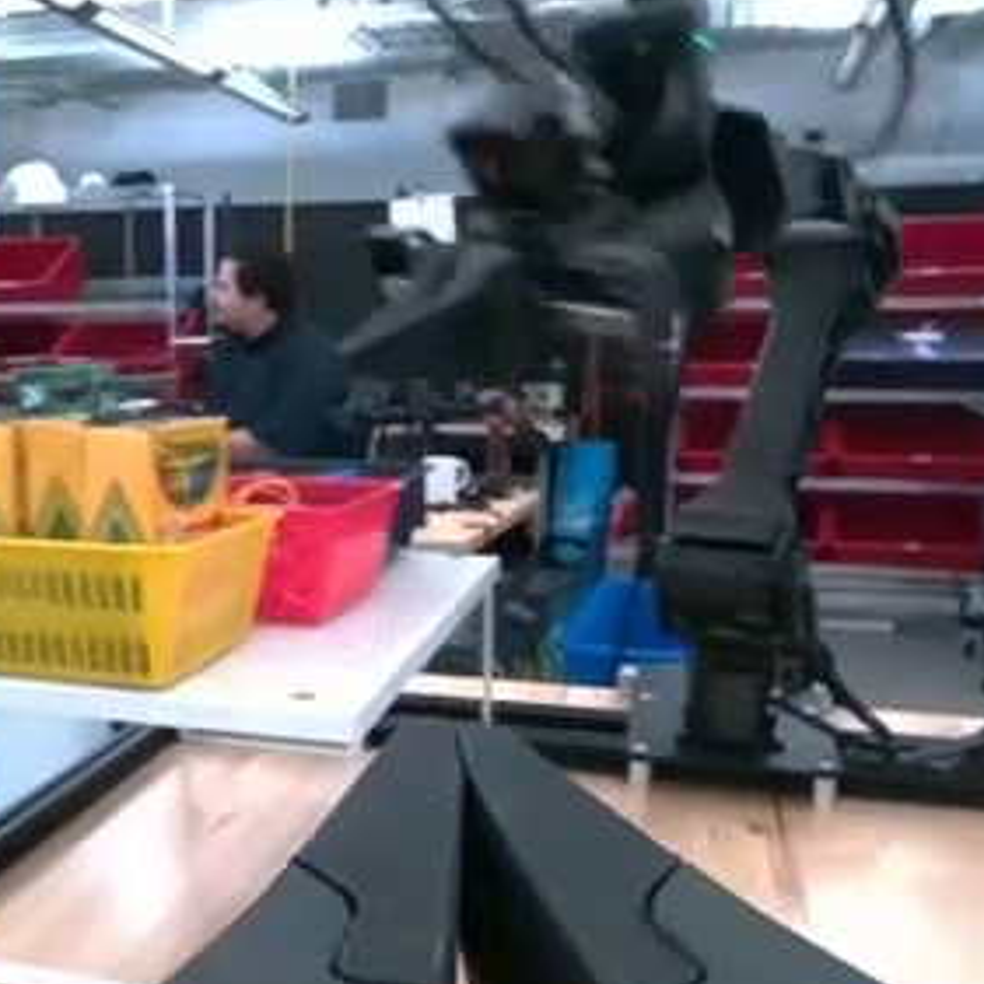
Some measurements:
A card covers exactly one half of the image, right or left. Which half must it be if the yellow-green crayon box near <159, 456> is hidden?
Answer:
left
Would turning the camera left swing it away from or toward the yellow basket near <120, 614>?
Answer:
toward
